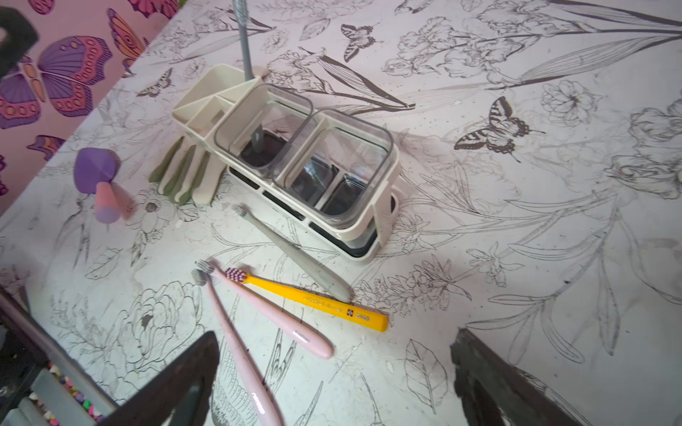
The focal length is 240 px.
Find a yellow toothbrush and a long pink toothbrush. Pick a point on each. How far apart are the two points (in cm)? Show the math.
Yellow toothbrush: pixel (358, 315), depth ≈ 22.5 cm
Long pink toothbrush: pixel (302, 333), depth ≈ 23.2 cm
Gap across the image ≈ 5.7 cm
Depth gap = 23.2 - 22.5 = 0.7 cm
Straight-line distance = sqrt(gap across the image^2 + depth gap^2) = sqrt(5.7^2 + 0.7^2) = 5.7 cm
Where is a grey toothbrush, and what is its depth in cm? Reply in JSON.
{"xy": [328, 280], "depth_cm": 24.5}
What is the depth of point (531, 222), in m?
0.232
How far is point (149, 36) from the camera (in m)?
0.643
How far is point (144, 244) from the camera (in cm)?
33.1
